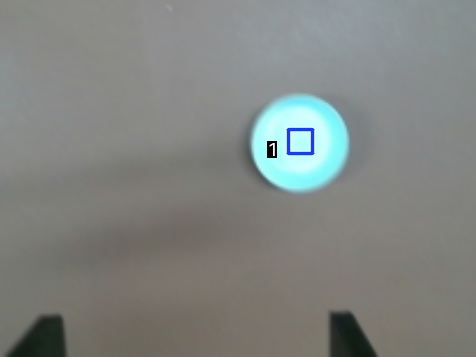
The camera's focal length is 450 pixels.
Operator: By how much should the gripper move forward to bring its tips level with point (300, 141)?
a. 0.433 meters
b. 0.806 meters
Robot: a
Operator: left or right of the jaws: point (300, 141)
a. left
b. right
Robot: b
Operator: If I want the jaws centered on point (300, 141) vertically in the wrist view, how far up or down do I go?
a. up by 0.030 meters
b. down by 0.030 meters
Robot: a
